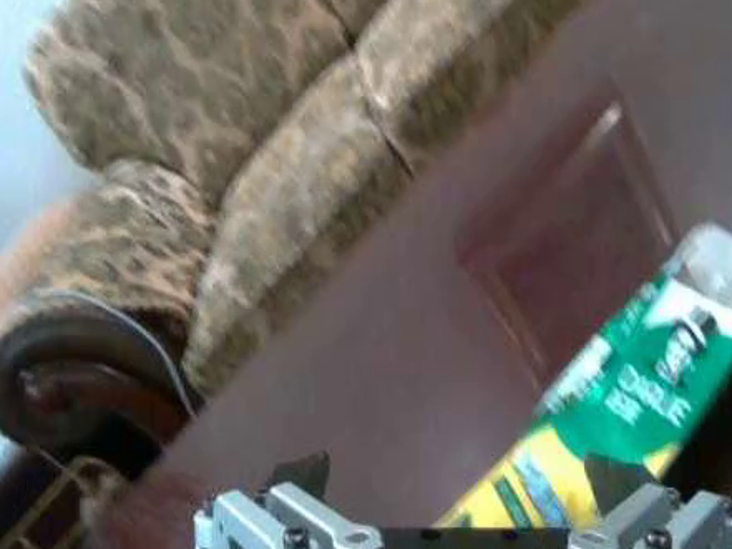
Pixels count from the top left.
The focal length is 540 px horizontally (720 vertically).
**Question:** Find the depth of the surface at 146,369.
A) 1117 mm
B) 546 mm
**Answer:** A) 1117 mm

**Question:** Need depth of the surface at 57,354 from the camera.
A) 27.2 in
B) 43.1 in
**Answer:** B) 43.1 in

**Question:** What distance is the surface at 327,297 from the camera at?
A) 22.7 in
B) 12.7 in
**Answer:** A) 22.7 in

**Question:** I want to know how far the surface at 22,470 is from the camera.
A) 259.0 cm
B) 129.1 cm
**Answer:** B) 129.1 cm

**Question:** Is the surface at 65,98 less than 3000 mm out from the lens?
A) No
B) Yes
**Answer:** B) Yes

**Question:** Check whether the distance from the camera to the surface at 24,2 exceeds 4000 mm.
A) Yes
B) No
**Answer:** B) No

